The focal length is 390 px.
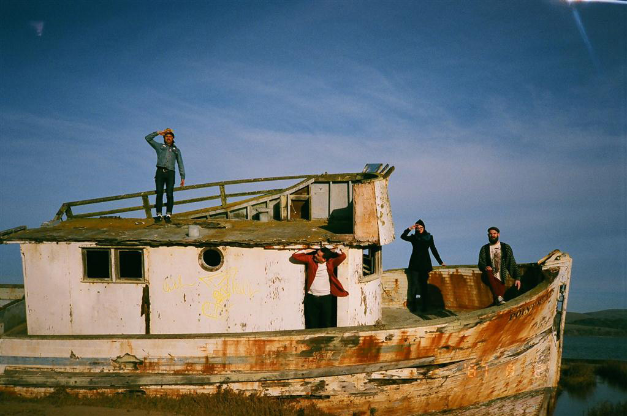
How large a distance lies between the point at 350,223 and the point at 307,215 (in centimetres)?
151

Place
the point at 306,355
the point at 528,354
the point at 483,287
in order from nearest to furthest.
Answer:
1. the point at 306,355
2. the point at 528,354
3. the point at 483,287

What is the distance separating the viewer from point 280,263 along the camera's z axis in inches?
269

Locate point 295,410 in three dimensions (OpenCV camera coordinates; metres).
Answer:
(-0.30, 3.27, 6.32)

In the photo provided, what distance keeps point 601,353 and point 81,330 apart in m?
17.8

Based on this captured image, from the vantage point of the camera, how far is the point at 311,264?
6.63 meters

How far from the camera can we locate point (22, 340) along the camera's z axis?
6516 mm

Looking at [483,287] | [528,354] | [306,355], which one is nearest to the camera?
[306,355]

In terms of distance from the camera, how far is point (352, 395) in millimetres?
6504

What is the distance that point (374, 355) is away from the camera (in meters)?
6.39

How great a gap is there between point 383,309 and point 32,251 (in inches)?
301

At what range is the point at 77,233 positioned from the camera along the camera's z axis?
7.20m

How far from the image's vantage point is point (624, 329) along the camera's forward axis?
67.4ft

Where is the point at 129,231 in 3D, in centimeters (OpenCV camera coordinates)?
(-350, 44, 742)

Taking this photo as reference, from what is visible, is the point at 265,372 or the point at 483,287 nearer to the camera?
the point at 265,372

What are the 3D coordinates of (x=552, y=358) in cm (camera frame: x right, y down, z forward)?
(527, 332, 862)

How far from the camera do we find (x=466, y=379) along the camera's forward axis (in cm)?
702

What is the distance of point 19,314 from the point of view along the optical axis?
27.5 feet

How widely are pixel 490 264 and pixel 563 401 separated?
527cm

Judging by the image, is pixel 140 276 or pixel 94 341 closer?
pixel 94 341

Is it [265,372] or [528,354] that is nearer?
[265,372]

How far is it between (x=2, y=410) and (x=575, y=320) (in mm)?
27085

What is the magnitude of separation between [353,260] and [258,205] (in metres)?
3.39
